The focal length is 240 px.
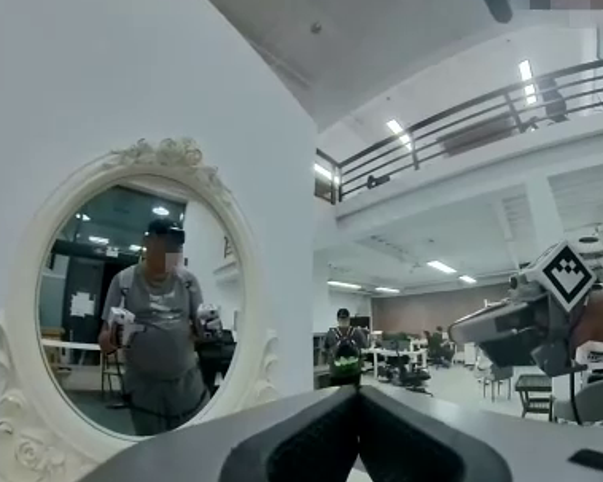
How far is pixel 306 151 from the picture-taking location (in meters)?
0.930

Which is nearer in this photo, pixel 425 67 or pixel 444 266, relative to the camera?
pixel 425 67

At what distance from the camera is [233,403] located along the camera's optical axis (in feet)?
1.569

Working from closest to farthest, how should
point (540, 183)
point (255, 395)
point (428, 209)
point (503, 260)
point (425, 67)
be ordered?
point (255, 395) < point (540, 183) < point (428, 209) < point (425, 67) < point (503, 260)

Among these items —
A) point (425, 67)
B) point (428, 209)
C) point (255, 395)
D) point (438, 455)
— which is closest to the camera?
point (438, 455)

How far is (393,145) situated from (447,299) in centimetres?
348.4

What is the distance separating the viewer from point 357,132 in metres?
4.600

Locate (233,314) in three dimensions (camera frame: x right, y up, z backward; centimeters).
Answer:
(-17.2, -17.6, -58.2)

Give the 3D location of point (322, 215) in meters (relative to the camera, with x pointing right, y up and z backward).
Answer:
(0.267, 0.341, -3.207)

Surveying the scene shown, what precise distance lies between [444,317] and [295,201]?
507.0 cm

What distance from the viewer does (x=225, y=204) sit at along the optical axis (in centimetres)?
60.3

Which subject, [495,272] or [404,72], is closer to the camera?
[404,72]

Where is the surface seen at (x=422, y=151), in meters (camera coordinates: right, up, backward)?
(1.485, 1.184, -2.747)

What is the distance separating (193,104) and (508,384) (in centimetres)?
518.6

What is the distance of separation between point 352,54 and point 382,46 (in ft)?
1.737

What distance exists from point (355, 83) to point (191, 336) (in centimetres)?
467.9

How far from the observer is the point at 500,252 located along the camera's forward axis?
3464 mm

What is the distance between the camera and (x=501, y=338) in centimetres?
20.7

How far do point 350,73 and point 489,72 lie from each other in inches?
92.11

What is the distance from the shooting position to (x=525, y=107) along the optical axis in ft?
5.907

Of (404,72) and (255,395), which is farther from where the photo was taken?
(404,72)

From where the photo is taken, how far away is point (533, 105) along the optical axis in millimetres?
1747

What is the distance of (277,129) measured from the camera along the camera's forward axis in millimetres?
826
